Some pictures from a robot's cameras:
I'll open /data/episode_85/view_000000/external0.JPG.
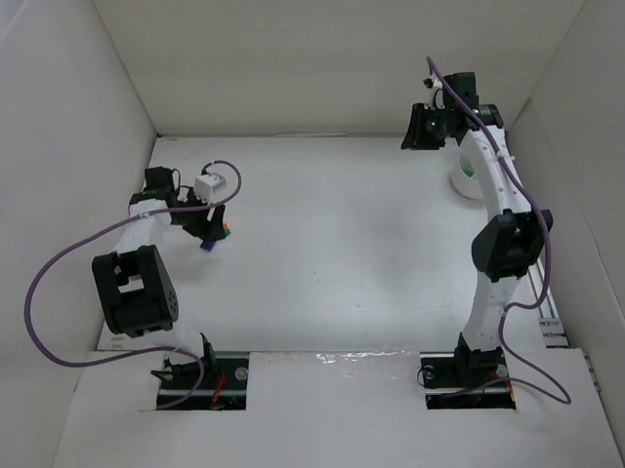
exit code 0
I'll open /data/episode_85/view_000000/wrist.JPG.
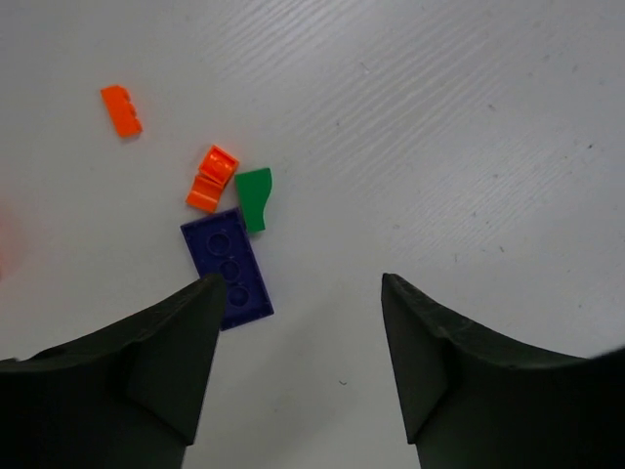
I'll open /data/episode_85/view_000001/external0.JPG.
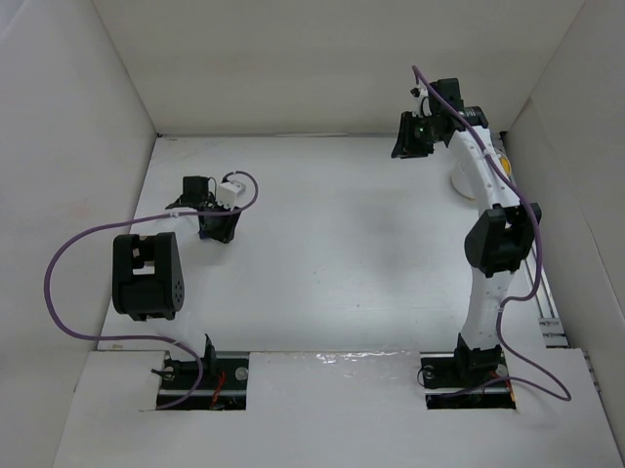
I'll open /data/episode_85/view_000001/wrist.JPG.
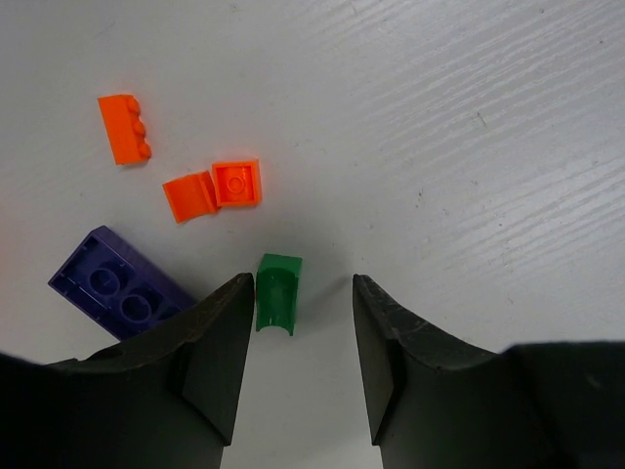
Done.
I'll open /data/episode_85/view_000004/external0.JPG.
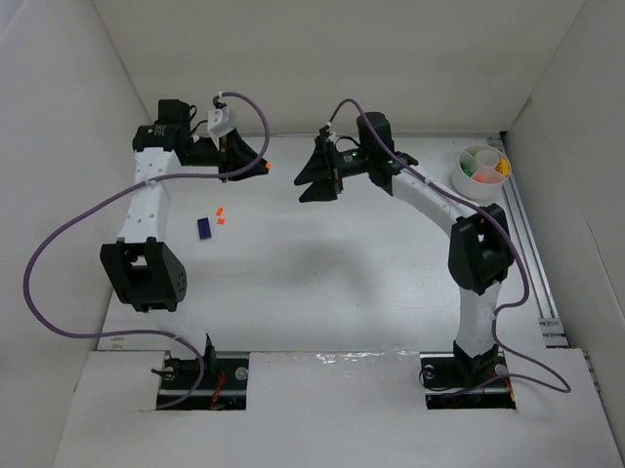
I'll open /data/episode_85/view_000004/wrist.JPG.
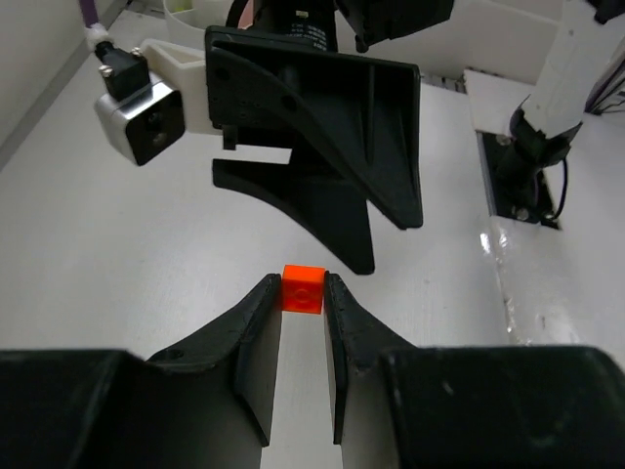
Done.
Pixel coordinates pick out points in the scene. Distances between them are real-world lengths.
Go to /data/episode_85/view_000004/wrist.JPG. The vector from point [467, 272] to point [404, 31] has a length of 391 mm.
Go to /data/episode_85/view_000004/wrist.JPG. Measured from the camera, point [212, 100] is 189 mm away.
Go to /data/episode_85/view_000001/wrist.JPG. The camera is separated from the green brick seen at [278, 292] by 151 mm.
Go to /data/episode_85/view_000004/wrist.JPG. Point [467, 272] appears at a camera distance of 554 mm.
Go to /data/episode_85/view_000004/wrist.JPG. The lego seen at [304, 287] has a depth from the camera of 142 mm.
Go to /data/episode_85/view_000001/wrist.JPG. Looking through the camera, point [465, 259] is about 154 mm away.
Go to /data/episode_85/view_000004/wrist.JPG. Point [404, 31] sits 250 mm from the camera.
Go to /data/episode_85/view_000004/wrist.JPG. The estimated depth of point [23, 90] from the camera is 542 mm.
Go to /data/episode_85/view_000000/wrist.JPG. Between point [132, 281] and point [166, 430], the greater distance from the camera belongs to point [132, 281].
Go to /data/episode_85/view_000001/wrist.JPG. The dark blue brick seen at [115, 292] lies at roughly 150 mm from the camera.
